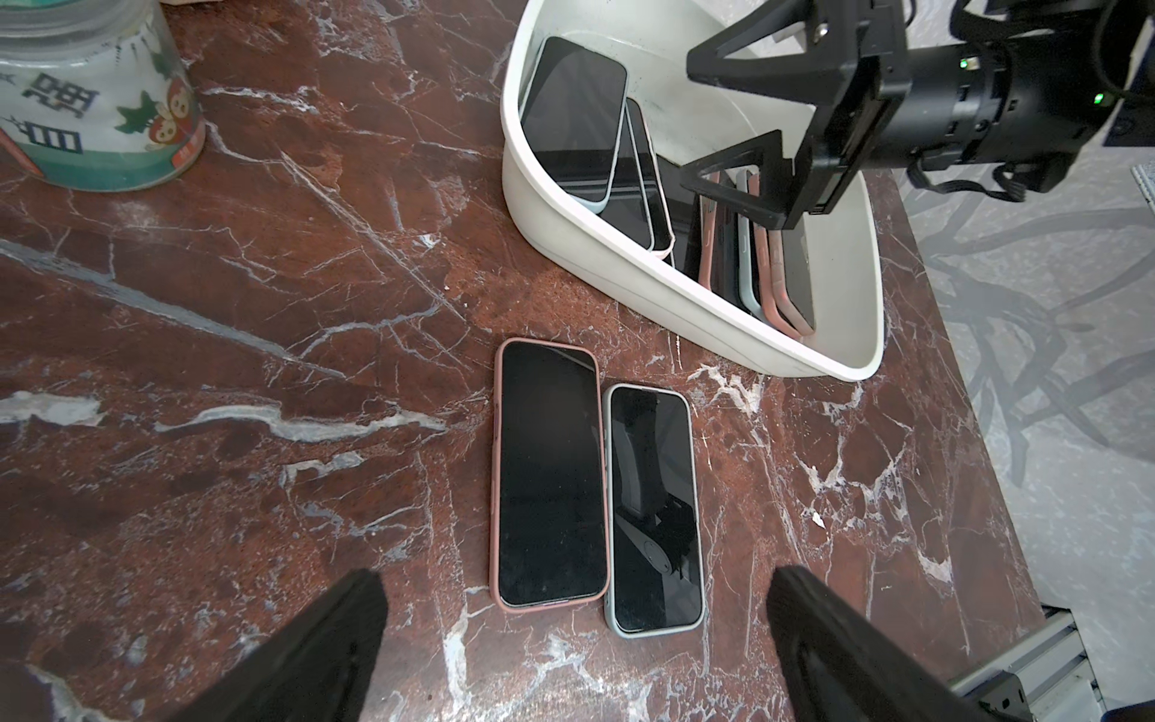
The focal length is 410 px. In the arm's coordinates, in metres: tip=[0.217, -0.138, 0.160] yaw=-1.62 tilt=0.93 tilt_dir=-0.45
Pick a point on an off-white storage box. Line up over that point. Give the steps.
Off-white storage box: pixel (625, 274)
Going straight down, the gripper lands at: (447, 550)
Offset right in the image ~ 0.086 m
Offset up in the image ~ 0.156 m
Image right, in the arm's axes = (cos(yaw), sin(yaw)) = (cos(-1.62), sin(-1.62)) = (-0.049, -0.999)
Image up, in the arm's axes = (-sin(yaw), cos(yaw)) = (0.999, -0.049)
Move = offset right * image right + offset up * image up = 0.086 * (-0.049, -0.999) + 0.156 * (0.999, -0.049) = (0.152, -0.094) m
Goal = tip + move = (0.217, -0.138) + (0.152, -0.094) = (0.369, -0.232) m
Length of the move = sqrt(0.152**2 + (-0.094)**2) = 0.179 m
Lined up before the move (within 0.02 m)? 0.179 >= 0.02, so no
